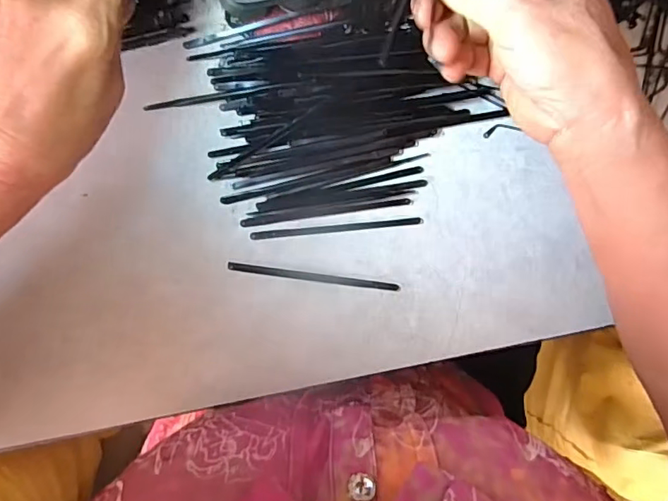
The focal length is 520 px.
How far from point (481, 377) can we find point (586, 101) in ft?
1.164

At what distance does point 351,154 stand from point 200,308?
0.125 m

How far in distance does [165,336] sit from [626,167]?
0.832 feet

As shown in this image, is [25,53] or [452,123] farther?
[452,123]

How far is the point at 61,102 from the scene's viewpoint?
206 mm

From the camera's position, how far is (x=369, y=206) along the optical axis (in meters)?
0.312

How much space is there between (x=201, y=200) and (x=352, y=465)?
0.164 meters

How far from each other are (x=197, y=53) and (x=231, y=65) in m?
0.021

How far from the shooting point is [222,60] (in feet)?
0.992

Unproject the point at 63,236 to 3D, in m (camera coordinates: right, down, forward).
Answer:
(-0.155, -0.009, 0.300)

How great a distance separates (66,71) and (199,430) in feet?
0.559

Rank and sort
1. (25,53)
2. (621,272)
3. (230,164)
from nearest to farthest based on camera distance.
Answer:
(25,53) < (621,272) < (230,164)

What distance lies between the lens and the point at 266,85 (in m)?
0.296

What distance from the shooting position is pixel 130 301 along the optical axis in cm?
30.5

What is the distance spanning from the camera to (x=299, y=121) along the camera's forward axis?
29.7 cm

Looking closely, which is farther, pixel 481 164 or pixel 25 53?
pixel 481 164

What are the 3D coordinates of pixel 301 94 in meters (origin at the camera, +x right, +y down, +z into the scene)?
(-0.019, -0.089, 0.293)

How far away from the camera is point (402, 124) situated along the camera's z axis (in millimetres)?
305

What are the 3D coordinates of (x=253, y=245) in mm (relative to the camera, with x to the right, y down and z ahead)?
(-47, -4, 307)

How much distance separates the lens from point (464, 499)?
22.1cm

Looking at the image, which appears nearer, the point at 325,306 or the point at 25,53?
the point at 25,53

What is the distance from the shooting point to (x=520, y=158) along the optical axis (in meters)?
0.315

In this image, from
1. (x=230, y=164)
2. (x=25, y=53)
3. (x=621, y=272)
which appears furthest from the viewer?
(x=230, y=164)
